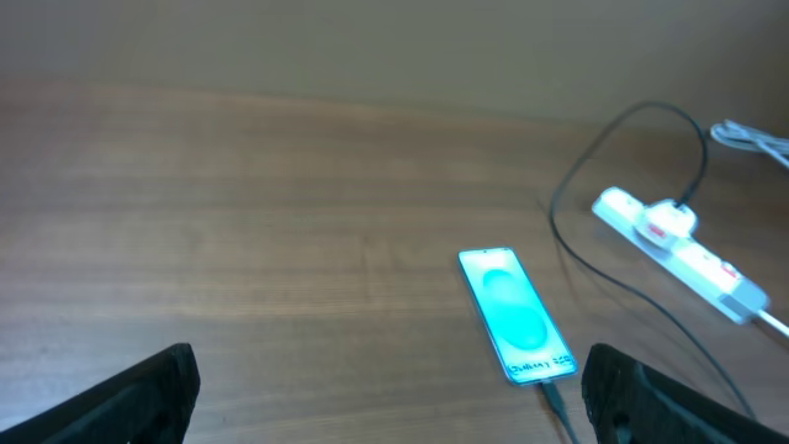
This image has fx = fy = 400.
Q1. Which way should I jog the tool to line it up with the phone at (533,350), left or right?
A1. right

Q2. Distance the end effector must still advance to come level with the phone? I need it in inches. Roughly is fine.
A2. 8 inches

